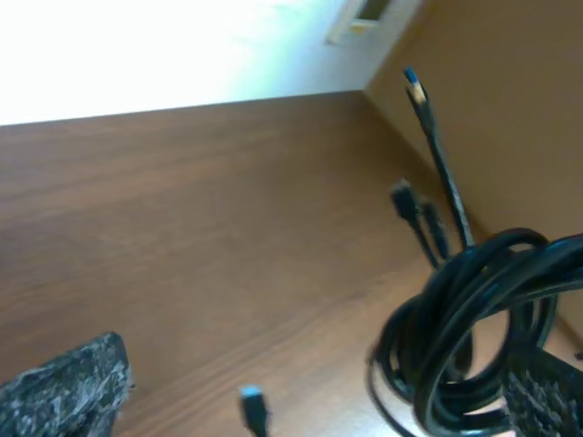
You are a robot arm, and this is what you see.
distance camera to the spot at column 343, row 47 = 797 mm
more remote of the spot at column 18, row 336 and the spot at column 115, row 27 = The spot at column 115, row 27
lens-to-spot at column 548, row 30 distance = 679 mm
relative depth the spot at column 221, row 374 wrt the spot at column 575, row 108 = -232 mm
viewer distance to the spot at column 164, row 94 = 631 mm
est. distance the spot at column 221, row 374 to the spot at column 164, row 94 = 429 mm
